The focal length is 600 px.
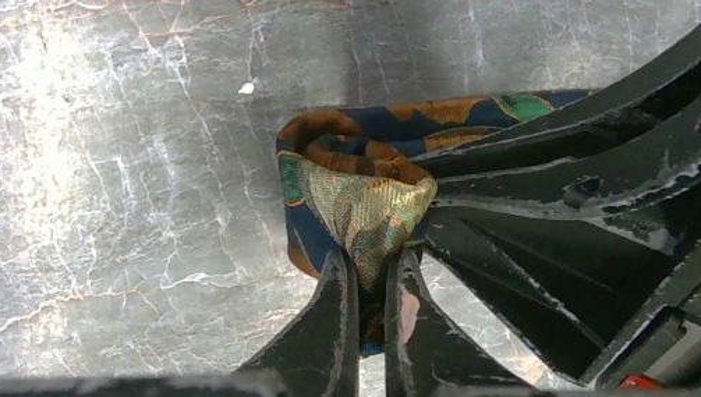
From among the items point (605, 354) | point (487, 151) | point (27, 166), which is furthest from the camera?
point (27, 166)

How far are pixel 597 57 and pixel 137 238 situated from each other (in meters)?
0.18

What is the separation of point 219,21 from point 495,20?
0.09 metres

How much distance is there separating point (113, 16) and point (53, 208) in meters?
0.06

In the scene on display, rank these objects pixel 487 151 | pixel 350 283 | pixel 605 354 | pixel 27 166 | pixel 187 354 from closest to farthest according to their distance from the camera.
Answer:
pixel 350 283 → pixel 605 354 → pixel 487 151 → pixel 27 166 → pixel 187 354

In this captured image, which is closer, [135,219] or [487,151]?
[487,151]

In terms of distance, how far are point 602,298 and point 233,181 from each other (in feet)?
0.38

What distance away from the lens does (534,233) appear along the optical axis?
15.0 cm

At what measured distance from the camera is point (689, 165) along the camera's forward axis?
0.10 m

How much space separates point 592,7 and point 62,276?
0.670ft

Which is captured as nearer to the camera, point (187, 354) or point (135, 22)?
point (135, 22)

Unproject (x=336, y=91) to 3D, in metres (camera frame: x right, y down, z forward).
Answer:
(-0.004, -0.036, 0.200)

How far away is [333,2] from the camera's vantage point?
0.630ft

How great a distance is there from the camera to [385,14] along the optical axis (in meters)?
0.20

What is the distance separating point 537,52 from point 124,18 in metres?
0.14

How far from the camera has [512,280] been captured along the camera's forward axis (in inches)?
6.68

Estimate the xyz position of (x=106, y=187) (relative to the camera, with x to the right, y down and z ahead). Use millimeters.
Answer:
(-75, -4, 189)

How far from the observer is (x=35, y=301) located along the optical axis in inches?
7.57

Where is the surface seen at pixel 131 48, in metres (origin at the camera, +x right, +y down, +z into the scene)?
(-0.064, -0.045, 0.180)

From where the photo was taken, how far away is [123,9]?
177 millimetres

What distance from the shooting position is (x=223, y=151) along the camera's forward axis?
7.69 inches

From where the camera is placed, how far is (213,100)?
190 millimetres
